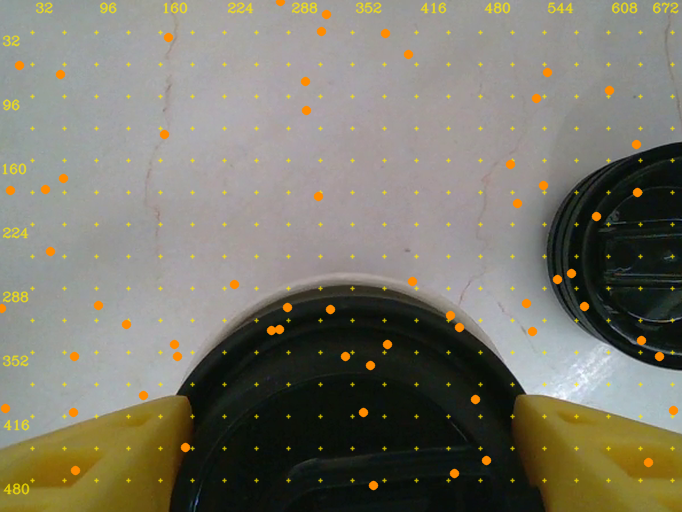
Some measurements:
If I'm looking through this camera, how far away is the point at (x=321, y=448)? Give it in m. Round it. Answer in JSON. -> {"estimate_m": 0.08}
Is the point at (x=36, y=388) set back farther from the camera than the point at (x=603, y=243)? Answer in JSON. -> {"estimate": true}
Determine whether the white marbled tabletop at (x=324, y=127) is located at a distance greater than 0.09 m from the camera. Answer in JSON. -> {"estimate": true}
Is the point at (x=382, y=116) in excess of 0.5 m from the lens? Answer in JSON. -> {"estimate": false}
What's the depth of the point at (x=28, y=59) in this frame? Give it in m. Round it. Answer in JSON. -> {"estimate_m": 0.23}
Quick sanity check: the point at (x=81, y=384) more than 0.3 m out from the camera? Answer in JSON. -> {"estimate": false}
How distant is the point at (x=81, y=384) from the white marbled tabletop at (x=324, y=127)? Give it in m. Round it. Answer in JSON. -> {"estimate_m": 0.17}
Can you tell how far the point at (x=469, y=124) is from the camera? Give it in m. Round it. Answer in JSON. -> {"estimate_m": 0.22}
